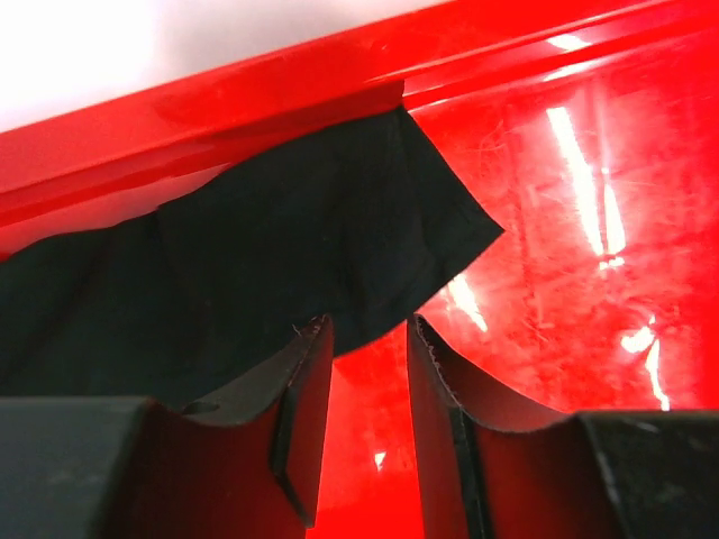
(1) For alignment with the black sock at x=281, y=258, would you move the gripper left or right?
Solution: Left.
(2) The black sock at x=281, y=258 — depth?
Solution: ~18.1 cm.
